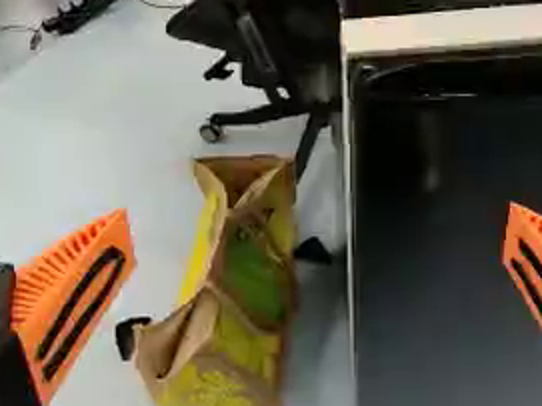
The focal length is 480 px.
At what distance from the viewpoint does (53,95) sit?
174.4 centimetres

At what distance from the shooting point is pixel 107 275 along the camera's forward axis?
177mm

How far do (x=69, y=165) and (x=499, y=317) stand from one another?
128.8cm

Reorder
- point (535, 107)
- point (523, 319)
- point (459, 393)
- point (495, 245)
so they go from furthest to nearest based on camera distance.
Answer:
point (459, 393)
point (523, 319)
point (495, 245)
point (535, 107)

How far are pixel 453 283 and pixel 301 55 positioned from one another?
0.556 meters

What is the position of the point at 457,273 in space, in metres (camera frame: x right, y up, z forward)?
(0.189, -0.070, 0.486)

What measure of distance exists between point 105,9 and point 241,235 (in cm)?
170.1

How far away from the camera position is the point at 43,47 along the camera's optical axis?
199.2cm

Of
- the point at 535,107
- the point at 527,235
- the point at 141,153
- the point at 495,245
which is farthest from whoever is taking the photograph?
the point at 141,153

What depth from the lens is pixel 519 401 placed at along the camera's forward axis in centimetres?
76.0

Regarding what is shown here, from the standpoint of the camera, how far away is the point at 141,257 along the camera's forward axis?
123.1 centimetres

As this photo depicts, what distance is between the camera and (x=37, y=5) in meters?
2.262

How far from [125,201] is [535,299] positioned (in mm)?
1290

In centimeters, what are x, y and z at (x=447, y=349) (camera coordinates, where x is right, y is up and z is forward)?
(22.3, -18.0, 62.0)

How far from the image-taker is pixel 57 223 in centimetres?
133.8

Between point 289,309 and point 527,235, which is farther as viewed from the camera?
point 289,309

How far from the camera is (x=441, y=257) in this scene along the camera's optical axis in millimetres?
465

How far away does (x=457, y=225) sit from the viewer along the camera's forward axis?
1.396 ft

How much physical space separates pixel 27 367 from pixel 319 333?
3.113 ft

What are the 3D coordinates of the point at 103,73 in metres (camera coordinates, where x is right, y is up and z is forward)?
(-0.627, 0.492, 1.799)

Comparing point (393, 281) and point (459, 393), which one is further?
point (459, 393)

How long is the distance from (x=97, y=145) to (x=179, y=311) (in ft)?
2.939

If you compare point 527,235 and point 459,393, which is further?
point 459,393
